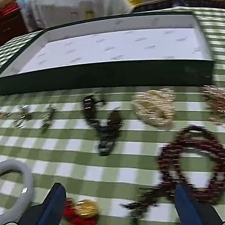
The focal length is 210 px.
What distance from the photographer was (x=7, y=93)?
30.4 cm

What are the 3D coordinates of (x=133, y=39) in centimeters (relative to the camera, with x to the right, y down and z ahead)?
(3.6, -13.5, 35.9)

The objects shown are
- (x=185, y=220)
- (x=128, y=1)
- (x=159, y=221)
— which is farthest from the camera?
(x=128, y=1)

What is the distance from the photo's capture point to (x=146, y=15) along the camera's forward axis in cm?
37.5

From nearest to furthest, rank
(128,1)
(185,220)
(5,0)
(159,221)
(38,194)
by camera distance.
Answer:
1. (185,220)
2. (159,221)
3. (38,194)
4. (128,1)
5. (5,0)

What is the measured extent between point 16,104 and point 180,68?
0.23 meters

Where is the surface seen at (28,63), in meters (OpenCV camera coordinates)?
(-0.170, -0.102, 0.385)

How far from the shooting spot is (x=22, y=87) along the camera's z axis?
0.29 metres

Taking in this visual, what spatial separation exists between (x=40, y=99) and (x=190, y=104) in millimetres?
192

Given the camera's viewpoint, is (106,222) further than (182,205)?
Yes

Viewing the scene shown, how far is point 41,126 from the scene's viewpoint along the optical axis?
0.22 m

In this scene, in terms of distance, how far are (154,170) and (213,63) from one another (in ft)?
0.44

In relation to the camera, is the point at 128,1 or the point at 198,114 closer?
the point at 198,114

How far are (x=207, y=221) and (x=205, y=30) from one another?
14.90 inches

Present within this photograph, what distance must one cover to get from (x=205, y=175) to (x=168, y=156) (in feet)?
0.11

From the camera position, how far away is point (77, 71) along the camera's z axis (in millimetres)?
250

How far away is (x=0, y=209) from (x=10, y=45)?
0.53m

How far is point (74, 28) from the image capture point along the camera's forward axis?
1.389 ft

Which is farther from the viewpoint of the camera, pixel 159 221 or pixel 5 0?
pixel 5 0

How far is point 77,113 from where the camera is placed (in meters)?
0.23

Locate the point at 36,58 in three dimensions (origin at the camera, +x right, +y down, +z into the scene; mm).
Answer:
(-155, -114, 394)

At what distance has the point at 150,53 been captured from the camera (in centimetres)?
30.4

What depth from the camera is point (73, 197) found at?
6.08 inches
